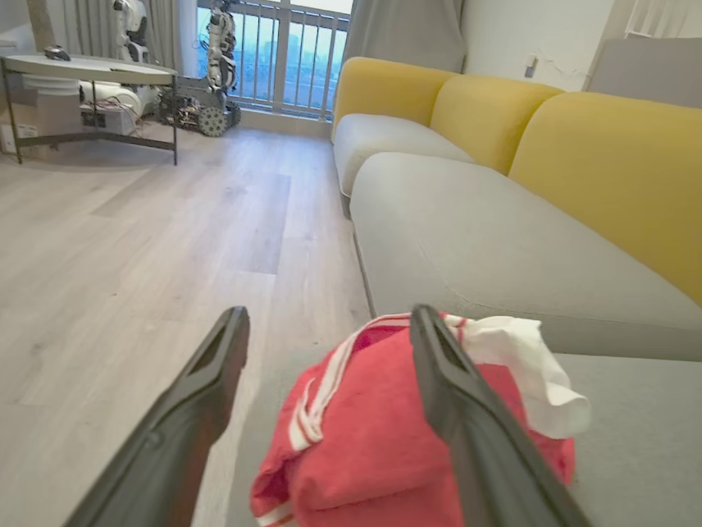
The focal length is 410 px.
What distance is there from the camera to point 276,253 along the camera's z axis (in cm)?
147.1

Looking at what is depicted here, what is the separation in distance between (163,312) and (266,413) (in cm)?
75.5

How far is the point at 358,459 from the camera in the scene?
0.882ft

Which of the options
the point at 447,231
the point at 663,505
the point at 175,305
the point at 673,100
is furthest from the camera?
the point at 673,100

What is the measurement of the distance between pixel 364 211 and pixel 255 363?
25.00 inches

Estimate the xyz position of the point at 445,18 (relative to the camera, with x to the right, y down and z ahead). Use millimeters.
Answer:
(735, -1899, 3180)

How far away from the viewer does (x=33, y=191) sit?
1.60 metres

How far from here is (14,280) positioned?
3.494 feet

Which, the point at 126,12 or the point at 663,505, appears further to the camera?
the point at 126,12

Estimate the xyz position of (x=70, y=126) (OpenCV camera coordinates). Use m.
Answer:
(-1.500, -0.733, 2.077)

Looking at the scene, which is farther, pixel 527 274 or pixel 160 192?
pixel 160 192

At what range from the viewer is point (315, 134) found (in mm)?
3665

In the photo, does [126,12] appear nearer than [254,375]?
No

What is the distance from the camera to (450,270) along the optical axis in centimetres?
75.2

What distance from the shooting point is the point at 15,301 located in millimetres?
990

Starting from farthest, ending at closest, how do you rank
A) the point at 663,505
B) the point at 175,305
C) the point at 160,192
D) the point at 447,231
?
the point at 160,192 → the point at 175,305 → the point at 447,231 → the point at 663,505

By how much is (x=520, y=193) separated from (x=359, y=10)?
2.73m

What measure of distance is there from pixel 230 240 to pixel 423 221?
0.82 metres

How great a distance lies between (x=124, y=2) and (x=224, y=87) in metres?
0.83

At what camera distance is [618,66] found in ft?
5.30

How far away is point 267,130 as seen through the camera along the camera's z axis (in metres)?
3.52

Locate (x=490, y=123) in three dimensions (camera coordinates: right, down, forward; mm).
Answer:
(619, -619, 1850)

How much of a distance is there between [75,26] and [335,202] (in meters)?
2.61
